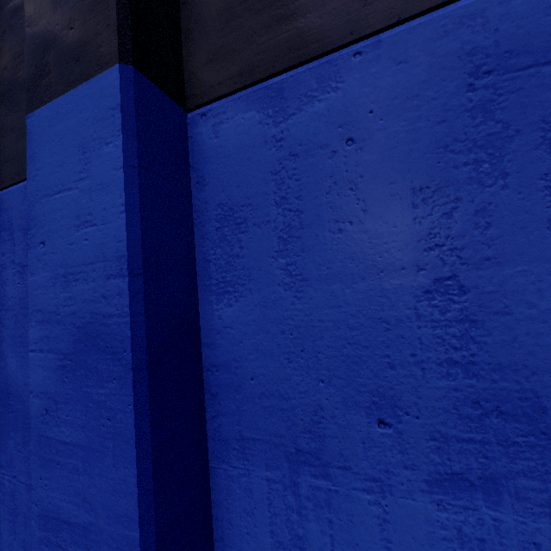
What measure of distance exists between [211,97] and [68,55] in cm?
89

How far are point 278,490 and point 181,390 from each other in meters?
0.81

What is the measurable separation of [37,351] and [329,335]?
181cm

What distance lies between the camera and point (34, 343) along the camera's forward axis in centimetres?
175

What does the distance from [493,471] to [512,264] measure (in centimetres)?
92

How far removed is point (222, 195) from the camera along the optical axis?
1.84 meters

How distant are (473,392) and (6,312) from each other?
3943 mm

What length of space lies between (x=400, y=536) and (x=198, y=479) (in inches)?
45.0

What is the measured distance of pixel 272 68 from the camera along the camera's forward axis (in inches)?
68.4

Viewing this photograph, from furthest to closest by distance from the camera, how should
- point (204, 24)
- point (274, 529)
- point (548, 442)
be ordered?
point (204, 24), point (274, 529), point (548, 442)

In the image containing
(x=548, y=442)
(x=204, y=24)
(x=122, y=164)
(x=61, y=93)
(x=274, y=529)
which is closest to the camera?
(x=548, y=442)

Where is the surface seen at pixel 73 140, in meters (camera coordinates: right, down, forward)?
(-1.23, -0.82, 1.68)

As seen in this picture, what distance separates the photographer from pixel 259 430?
5.48ft

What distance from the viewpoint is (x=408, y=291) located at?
1.39 m

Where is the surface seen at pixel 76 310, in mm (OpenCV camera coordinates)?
(-1159, 203, 1602)

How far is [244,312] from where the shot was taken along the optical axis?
1.74 m

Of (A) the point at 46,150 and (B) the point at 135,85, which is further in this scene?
(A) the point at 46,150

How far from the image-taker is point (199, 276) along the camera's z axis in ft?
6.19

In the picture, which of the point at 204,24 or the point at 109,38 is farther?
the point at 204,24

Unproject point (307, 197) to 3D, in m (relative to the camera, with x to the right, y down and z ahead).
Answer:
(0.19, -0.46, 1.61)

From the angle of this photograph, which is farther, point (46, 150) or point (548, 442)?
point (46, 150)

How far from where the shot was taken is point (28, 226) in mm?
1821

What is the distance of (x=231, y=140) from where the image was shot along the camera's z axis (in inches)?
72.2
